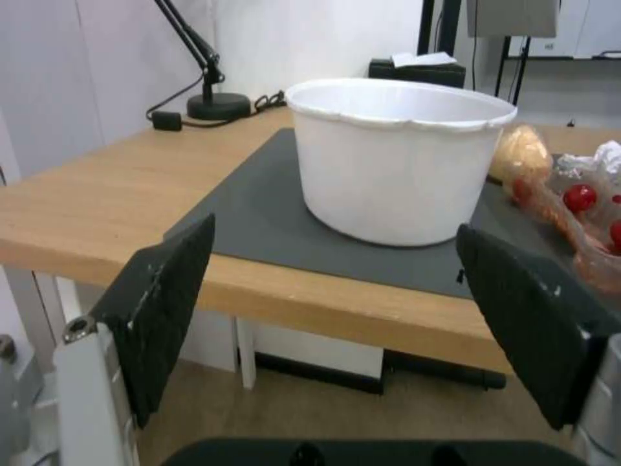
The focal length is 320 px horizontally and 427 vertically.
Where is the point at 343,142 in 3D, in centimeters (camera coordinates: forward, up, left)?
(26.5, 5.8, -2.8)

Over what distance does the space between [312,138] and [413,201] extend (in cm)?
9.9

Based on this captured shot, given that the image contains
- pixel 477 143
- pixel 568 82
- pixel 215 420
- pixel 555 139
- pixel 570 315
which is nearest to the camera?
pixel 570 315

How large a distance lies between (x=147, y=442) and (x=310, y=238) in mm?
1014

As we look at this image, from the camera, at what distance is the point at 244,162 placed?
1.571ft

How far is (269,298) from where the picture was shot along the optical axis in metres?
0.26

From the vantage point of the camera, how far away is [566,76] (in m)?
2.50

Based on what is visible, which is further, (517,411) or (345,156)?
(517,411)

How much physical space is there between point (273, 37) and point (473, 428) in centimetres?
113.3

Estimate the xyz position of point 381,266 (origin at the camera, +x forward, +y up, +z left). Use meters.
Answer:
(0.278, -0.022, -0.064)

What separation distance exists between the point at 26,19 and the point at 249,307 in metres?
0.87

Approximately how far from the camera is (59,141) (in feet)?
2.76

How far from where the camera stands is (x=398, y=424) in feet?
3.50

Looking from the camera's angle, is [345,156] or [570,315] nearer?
[570,315]

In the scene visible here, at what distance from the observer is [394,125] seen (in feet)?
0.79

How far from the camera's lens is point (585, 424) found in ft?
0.25

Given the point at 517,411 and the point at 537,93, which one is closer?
the point at 517,411

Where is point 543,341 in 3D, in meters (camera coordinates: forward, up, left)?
(0.084, -0.022, -0.063)

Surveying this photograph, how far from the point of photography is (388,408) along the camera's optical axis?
1.11 meters

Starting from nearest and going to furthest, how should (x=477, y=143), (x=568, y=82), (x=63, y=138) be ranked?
(x=477, y=143), (x=63, y=138), (x=568, y=82)

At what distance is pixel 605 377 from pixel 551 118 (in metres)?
3.30

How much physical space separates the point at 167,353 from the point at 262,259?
19.2cm

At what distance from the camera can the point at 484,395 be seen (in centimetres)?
115.6
